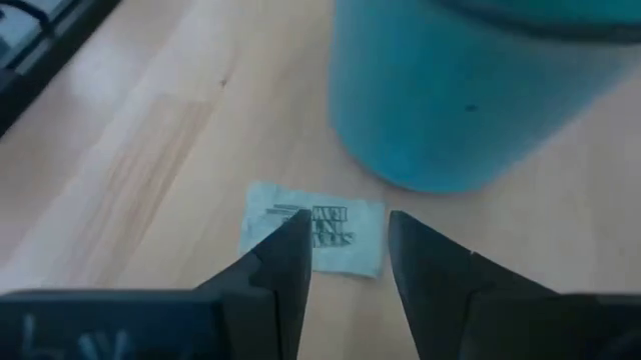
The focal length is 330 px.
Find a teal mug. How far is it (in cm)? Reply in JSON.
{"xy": [464, 75], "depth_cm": 7.7}
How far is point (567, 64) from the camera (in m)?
0.067
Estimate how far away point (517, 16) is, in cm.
6.2
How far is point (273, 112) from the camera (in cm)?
16.2
